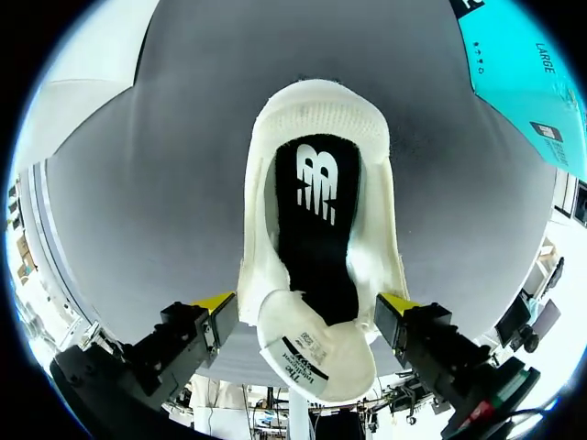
**Question:** camera to the white logo at (317, 188) distance pls
Reply in plain English.
**Answer:** From where the picture was taken, the white logo at (317, 188) is about 5.3 in away.

**Question:** What's the distance to the spot at pixel (456, 172) from the camera position? Reply in plain English.
**Answer:** Along the camera's viewing axis, the spot at pixel (456, 172) is 6.6 in out.

**Question:** At what distance from the camera does the spot at pixel (327, 62) appear? Reply in plain English.
**Answer:** Relative to the camera, the spot at pixel (327, 62) sits at a depth of 4.8 in.

**Question:** From this vantage point, how far off is the spot at pixel (446, 247)? Reply in plain English.
**Answer:** The estimated depth of the spot at pixel (446, 247) from the camera is 8.3 in.

**Question:** What is the true 3D distance from the white logo at (317, 188) to the spot at pixel (320, 210)? Reply in plain English.
**Answer:** Straight-line distance, the white logo at (317, 188) to the spot at pixel (320, 210): 0.7 in.

**Question:** Less than 9 in from the camera: is that where the spot at pixel (238, 92) is?
**Answer:** Yep.

**Question:** How far off is the spot at pixel (320, 210) from whoever took this picture? Reply in plain English.
**Answer:** In this image, the depth of the spot at pixel (320, 210) is roughly 5.6 in.

